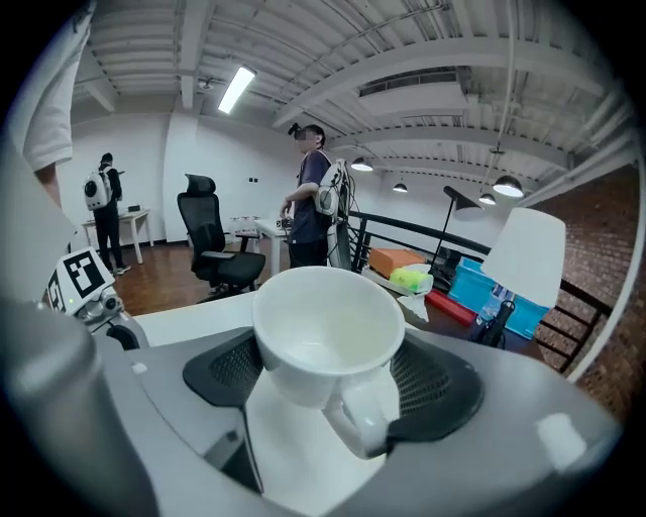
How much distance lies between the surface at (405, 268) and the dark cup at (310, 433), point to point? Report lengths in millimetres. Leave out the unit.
not in frame

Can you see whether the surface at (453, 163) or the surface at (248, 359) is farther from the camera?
surface at (453, 163)

